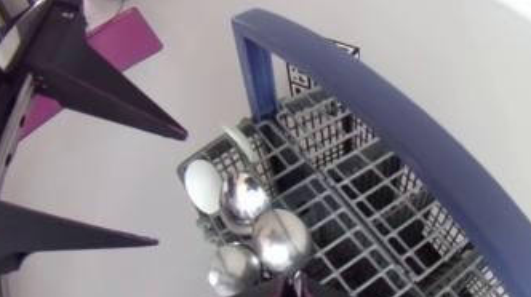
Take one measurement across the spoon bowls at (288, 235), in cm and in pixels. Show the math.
Real span ≈ 2.8 cm
Endpoints: (258, 253), (306, 225)
Apparent span = sqrt((306 - 258)^2 + (253 - 225)^2) = 56 px
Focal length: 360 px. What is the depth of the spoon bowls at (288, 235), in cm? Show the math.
Depth = focal length * real span / apparent span = 360 * 2.8 / 56 = 18.0 cm
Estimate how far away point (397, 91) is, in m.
0.12
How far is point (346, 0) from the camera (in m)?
0.56
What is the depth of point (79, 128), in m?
0.46
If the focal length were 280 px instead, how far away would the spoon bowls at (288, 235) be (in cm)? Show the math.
Depth = focal length * real span / apparent span = 280 * 2.8 / 56 = 14.0 cm
